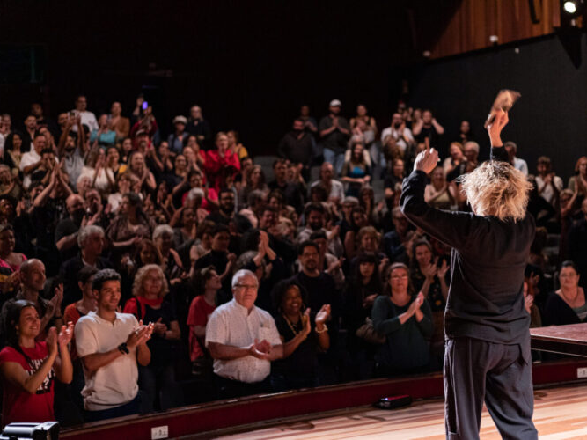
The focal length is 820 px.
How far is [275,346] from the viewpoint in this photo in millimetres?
4917

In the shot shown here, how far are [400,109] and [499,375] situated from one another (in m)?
8.11

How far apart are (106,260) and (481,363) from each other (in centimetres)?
321

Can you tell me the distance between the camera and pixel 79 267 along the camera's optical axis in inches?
204

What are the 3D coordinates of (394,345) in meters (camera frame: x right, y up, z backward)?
(0.66, -0.82, -5.33)

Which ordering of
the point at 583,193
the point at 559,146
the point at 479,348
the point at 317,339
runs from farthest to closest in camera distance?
1. the point at 559,146
2. the point at 583,193
3. the point at 317,339
4. the point at 479,348

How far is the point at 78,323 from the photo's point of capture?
13.9 ft

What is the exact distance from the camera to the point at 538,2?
979cm

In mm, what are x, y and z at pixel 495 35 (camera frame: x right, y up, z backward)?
(2590, 2370, -10547)

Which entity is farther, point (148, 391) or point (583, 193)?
point (583, 193)

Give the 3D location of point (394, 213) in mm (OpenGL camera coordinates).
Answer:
(877, 57, -7099)

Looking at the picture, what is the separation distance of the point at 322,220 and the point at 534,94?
15.7ft

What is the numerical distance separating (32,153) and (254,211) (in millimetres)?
2214

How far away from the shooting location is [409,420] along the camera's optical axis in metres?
4.91

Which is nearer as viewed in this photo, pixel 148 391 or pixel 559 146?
pixel 148 391

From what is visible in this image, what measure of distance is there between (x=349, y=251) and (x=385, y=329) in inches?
62.8

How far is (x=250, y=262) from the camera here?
5559 millimetres

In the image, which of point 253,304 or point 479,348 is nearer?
point 479,348

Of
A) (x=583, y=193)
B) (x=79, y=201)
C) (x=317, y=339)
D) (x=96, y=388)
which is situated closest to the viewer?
(x=96, y=388)

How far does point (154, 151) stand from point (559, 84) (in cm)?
504

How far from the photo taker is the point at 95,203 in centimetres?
637

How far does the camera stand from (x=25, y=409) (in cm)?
370

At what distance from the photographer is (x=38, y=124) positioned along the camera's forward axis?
8.56 meters
